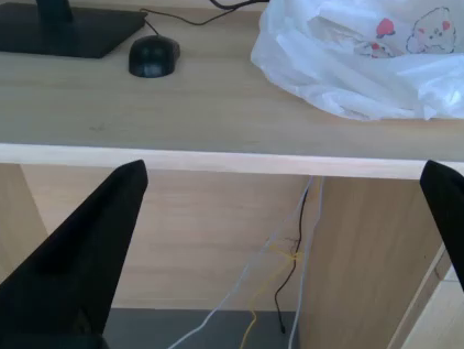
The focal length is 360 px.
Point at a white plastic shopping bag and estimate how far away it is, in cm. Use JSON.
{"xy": [378, 47], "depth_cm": 50.2}
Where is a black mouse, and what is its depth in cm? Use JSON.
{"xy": [154, 53], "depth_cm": 39.4}
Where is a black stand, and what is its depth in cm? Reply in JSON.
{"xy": [54, 30], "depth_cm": 48.3}
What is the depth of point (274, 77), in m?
0.372
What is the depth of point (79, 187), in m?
0.909
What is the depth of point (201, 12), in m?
0.635
